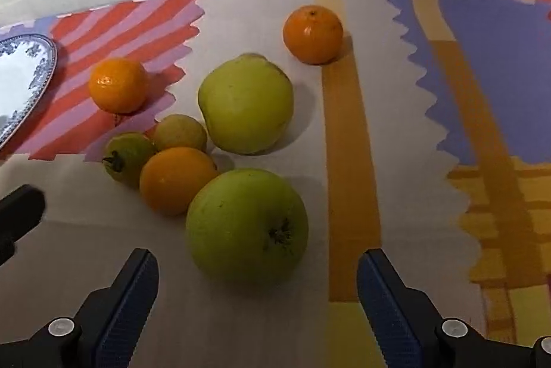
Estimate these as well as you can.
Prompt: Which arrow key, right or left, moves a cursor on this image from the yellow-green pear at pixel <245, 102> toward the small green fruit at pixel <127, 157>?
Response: left

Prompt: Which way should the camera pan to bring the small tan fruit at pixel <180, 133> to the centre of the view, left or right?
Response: left

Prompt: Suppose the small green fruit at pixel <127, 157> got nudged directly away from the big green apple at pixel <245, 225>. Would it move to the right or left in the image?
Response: left

